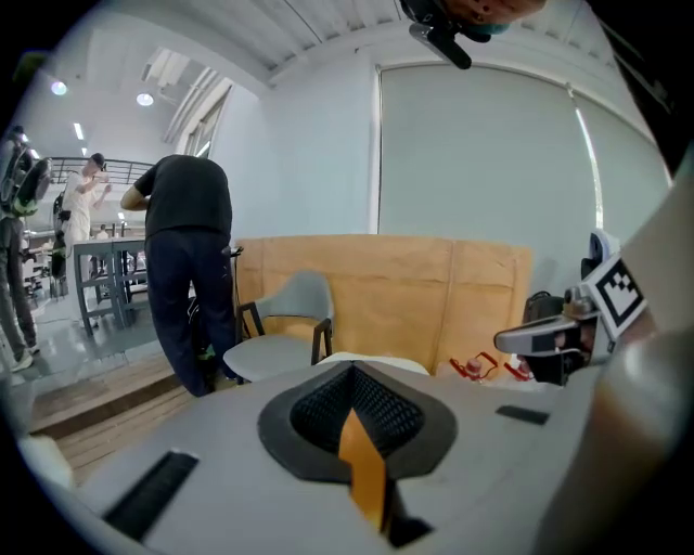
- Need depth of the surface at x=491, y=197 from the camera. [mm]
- The camera is 716 mm from the surface at x=491, y=197.
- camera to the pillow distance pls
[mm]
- I can't answer that: there isn't a pillow in the photo.
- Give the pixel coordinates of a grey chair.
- x=287, y=325
